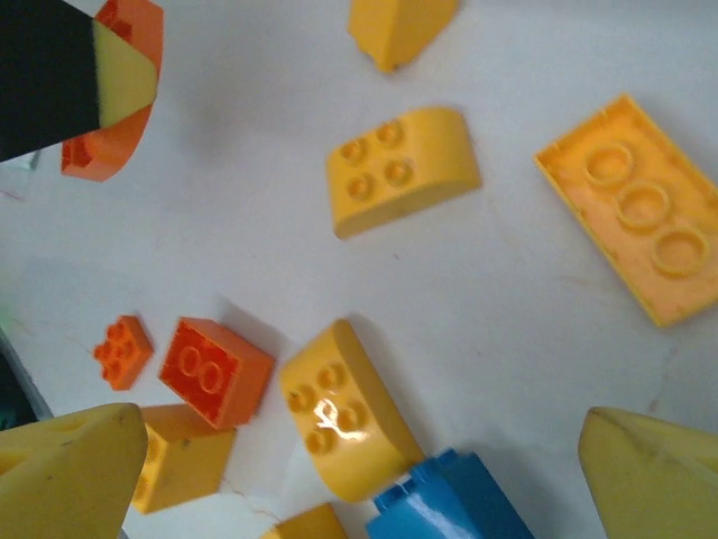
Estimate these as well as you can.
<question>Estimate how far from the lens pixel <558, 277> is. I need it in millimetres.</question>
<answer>about 144 millimetres</answer>
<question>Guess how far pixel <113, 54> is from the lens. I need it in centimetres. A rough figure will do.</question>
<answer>about 16 centimetres</answer>
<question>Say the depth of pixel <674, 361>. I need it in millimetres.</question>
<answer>about 124 millimetres</answer>
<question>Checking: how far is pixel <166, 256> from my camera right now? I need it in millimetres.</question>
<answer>about 259 millimetres</answer>
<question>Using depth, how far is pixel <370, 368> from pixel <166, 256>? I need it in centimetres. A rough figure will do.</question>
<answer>about 15 centimetres</answer>
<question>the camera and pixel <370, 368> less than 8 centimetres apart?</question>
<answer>no</answer>
